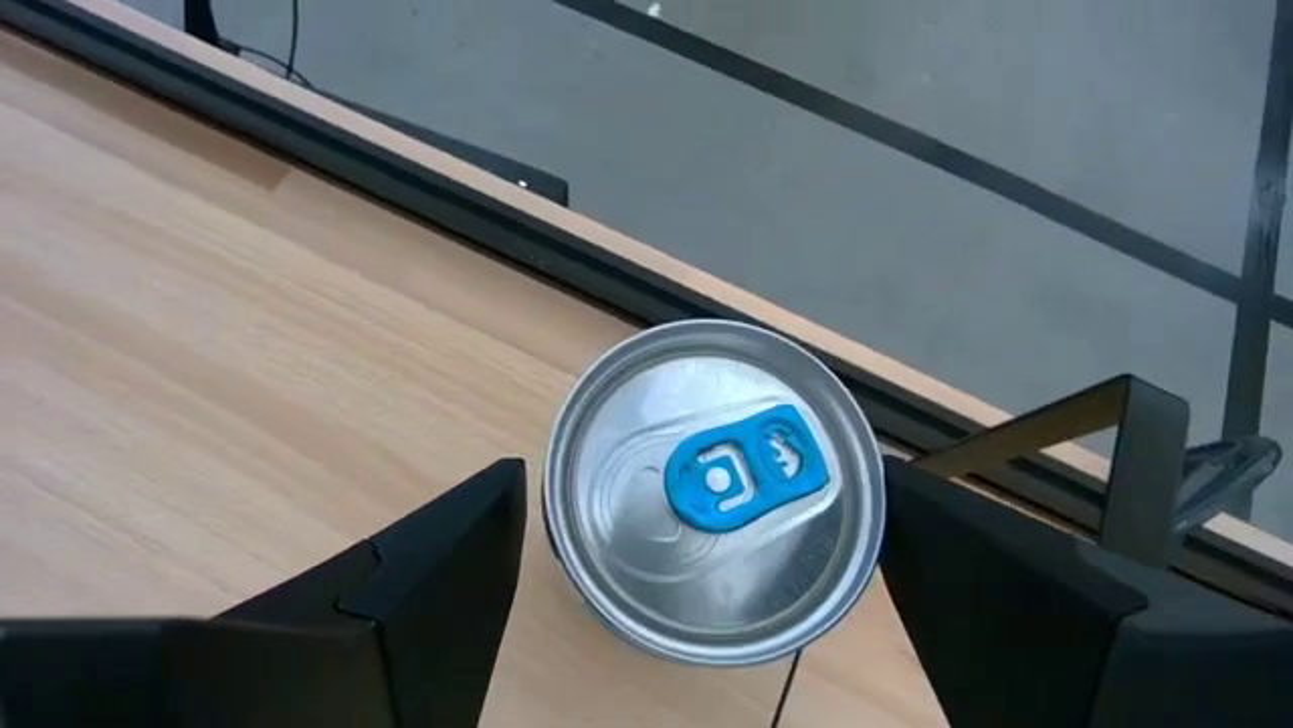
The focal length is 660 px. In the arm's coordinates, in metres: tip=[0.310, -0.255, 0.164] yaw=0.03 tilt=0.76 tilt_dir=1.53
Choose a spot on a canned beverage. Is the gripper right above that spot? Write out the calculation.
Canned beverage: pixel (716, 478)
Going straight down, the gripper lands at: (706, 479)
Error right in the picture ~ 0.000 m
Error up in the picture ~ -0.002 m
Picture right, in the arm's axes = (cos(yaw), sin(yaw)) = (cos(0.03), sin(0.03)) = (1.000, 0.030)
Picture up, in the arm's axes = (-sin(yaw), cos(yaw)) = (-0.030, 1.000)
Move = error right * picture right + error up * picture up = 0.000 * (1.000, 0.030) + (-0.002) * (-0.030, 1.000) = (0.000, -0.002) m
New position = tip + move = (0.310, -0.255) + (0.000, -0.002) = (0.310, -0.257) m
Length of the move = sqrt(0.000**2 + (-0.002)**2) = 0.002 m
Lined up (within 0.02 m)? 0.002 < 0.02, so yes
